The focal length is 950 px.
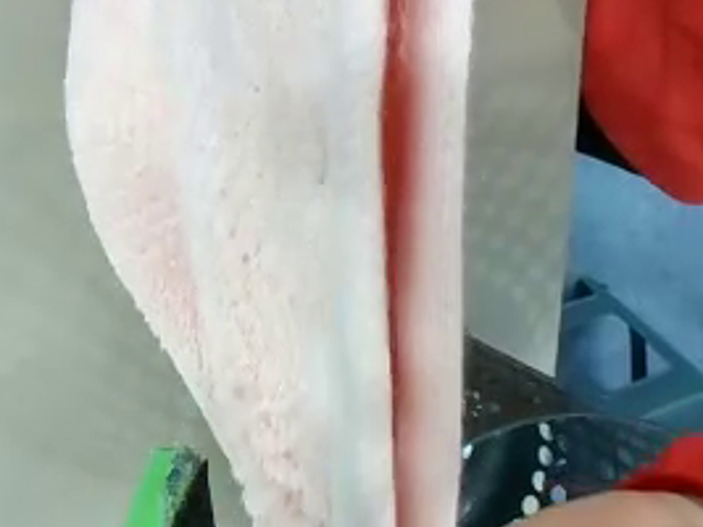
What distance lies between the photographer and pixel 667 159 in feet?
2.03

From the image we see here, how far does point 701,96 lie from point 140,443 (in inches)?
16.23

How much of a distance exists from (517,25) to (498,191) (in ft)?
0.36

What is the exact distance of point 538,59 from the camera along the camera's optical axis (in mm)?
606

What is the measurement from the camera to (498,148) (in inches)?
24.24

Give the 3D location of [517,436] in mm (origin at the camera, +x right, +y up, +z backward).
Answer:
(116, -123, -661)

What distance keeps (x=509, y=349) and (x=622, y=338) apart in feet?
3.72

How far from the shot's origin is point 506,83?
0.60m

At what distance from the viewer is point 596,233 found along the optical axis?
71.53 inches

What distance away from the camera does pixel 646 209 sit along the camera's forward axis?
72.56 inches

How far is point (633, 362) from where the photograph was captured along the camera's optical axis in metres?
1.67

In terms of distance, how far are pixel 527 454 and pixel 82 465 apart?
306 millimetres

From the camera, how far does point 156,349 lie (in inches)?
22.63

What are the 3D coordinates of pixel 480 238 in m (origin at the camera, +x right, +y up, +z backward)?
(0.086, 0.017, -0.635)

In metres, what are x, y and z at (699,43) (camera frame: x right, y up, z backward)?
(0.204, 0.129, -0.524)

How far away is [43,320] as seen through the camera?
0.54 metres
